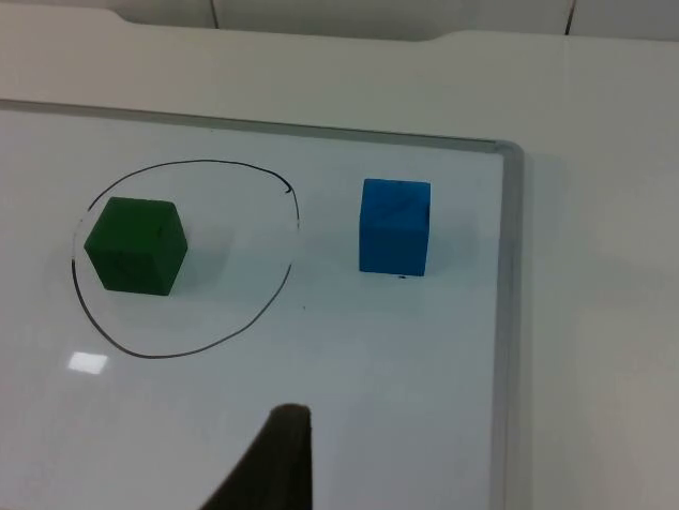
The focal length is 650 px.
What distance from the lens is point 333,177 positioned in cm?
55.8

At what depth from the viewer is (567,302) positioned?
0.463 m

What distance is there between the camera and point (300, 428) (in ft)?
0.344

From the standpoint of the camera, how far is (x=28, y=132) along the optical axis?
2.034ft

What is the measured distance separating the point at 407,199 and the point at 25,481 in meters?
0.301

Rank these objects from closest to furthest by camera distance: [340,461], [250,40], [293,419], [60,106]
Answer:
1. [293,419]
2. [340,461]
3. [60,106]
4. [250,40]

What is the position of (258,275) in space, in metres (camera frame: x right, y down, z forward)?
(-0.060, 0.016, 0.487)

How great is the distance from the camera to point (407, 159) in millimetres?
570

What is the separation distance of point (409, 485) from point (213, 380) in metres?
0.143

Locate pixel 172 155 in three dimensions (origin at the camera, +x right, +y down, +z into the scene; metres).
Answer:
(-0.148, -0.088, 0.586)

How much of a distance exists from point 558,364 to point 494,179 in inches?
7.12

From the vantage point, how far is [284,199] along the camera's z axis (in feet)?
1.775

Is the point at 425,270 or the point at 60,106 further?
the point at 60,106

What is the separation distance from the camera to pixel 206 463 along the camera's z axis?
0.389 metres

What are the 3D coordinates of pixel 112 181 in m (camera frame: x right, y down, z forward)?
(-0.195, -0.063, 0.566)

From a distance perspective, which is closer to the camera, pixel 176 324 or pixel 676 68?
pixel 176 324

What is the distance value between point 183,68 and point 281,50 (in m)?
0.104

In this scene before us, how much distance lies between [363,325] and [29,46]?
0.534m

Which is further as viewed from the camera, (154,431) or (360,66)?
(360,66)

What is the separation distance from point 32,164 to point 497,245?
1.343 ft

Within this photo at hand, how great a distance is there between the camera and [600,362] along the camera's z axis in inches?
16.88

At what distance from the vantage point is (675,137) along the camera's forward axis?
0.580 m

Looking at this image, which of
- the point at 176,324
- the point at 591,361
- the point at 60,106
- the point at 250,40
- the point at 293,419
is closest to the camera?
the point at 293,419
